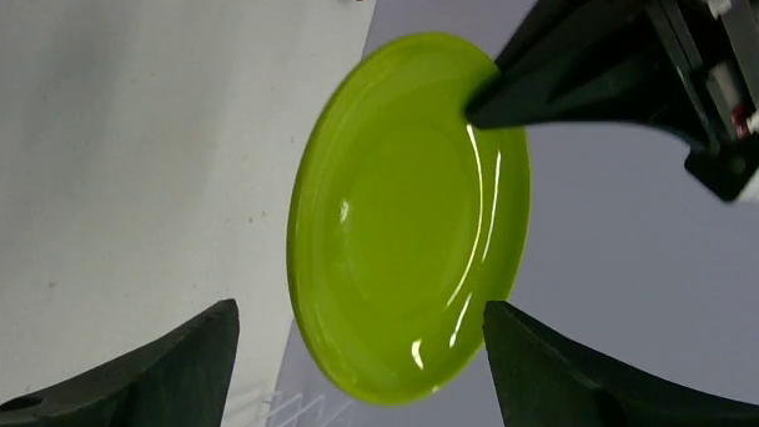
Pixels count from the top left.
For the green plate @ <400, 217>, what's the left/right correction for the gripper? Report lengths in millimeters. 17 mm to the right.
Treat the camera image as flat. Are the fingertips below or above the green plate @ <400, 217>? Below.
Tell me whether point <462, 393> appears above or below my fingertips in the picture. Below.
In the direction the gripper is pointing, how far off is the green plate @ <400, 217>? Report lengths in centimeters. 6.7 cm.
